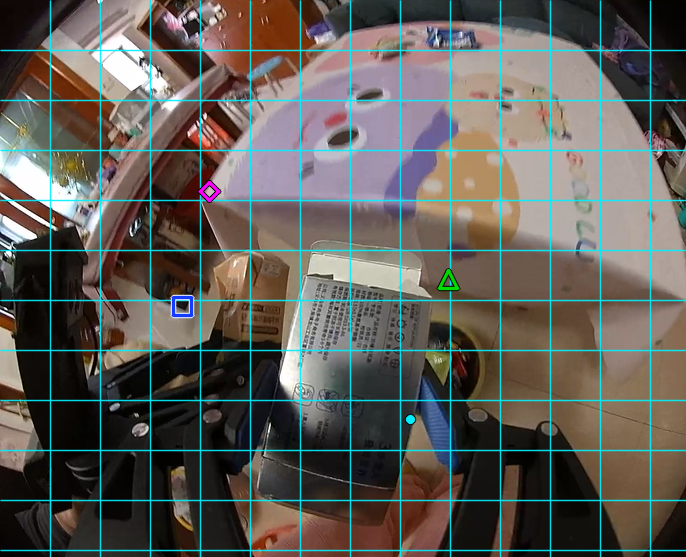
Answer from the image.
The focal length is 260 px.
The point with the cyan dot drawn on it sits 4 inches from the camera.
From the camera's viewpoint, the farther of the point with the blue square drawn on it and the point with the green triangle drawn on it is the point with the blue square drawn on it.
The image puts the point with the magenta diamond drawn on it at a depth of 14 inches.
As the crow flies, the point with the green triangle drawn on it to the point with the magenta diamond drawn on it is 15 inches.
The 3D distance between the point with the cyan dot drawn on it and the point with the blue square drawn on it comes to 61 inches.
